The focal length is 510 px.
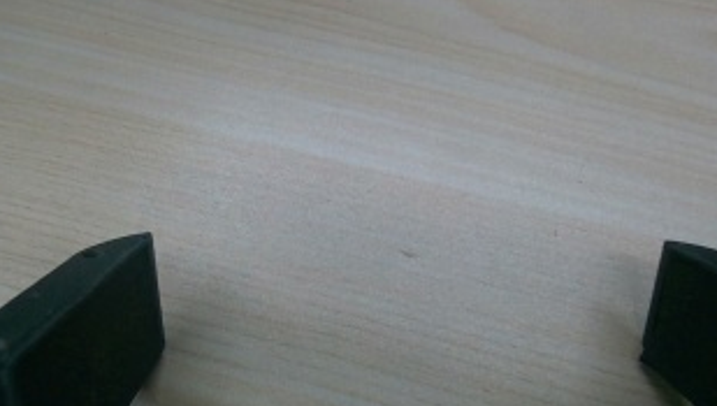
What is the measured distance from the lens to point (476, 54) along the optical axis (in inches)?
4.53

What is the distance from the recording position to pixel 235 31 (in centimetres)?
11.8

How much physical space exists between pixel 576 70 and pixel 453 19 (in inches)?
1.20

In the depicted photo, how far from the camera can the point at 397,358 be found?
8.2 centimetres

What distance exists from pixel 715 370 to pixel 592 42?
0.260 ft

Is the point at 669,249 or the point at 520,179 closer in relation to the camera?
the point at 669,249

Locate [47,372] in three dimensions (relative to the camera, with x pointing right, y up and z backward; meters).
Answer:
(-0.032, -0.017, -0.051)

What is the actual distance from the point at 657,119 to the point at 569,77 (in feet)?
0.07

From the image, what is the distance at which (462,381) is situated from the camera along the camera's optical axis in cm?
8.0

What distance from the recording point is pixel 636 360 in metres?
0.08

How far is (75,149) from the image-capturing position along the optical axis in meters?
0.10

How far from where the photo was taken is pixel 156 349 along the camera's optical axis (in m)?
0.07

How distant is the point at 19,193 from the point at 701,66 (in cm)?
14.7

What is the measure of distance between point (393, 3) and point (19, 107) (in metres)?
0.09

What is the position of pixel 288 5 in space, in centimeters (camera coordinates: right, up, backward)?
(-1.7, 4.7, -12.2)

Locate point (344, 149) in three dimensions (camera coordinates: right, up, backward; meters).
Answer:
(-0.003, 0.011, -0.102)

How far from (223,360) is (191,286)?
1.4 cm

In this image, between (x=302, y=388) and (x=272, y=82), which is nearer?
(x=302, y=388)

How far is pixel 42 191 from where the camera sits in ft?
0.32

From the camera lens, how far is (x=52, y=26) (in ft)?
0.39
